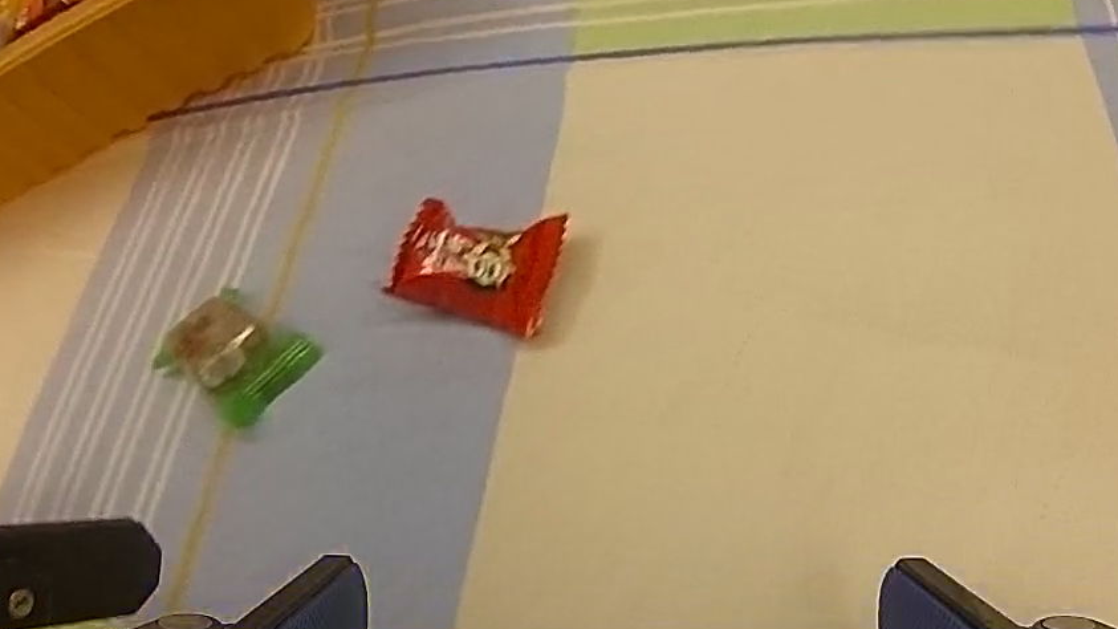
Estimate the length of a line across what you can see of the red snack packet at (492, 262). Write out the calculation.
Physical size ≈ 3.8 cm
Edges: (401, 239), (552, 278)
Size in pixels = √((552 − 401)² + (278 − 239)²) = 156 px
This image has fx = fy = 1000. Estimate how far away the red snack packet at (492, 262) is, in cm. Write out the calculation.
Distance = focal length × physical size / size in pixels = 1000 × 3.8 / 156 = 24.4 cm
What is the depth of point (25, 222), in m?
0.307
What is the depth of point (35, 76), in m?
0.270
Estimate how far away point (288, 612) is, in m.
0.105
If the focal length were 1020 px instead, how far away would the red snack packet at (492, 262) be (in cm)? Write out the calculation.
Distance = focal length × physical size / size in pixels = 1020 × 3.8 / 156 = 24.8 cm
